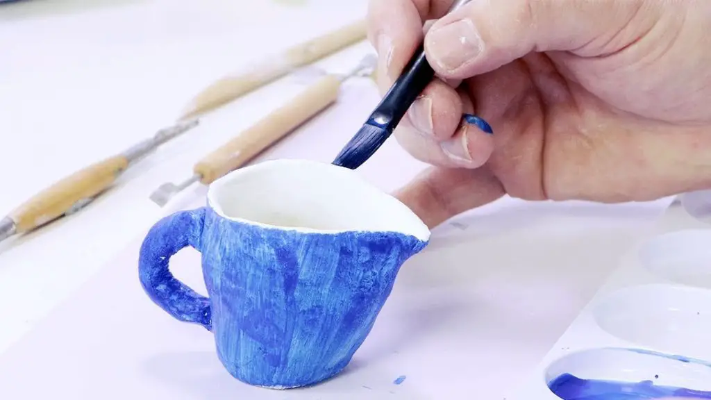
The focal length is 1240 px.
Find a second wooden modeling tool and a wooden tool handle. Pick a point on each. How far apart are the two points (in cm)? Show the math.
Second wooden modeling tool: pixel (265, 132), depth ≈ 51.6 cm
Wooden tool handle: pixel (273, 68), depth ≈ 63.6 cm
Difference in the image plane ≈ 4.0 cm
Depth difference = 63.6 - 51.6 = 12.0 cm
Distance = sqrt(difference in the image plane^2 + depth difference^2) = sqrt(4.0^2 + 12.0^2) = 12.6 cm
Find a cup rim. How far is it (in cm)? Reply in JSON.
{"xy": [344, 171], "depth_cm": 35.1}
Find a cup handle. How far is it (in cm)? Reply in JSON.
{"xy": [161, 274], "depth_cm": 34.9}
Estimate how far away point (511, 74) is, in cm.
46.4
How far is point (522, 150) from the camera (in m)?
0.465
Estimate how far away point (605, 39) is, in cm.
40.3
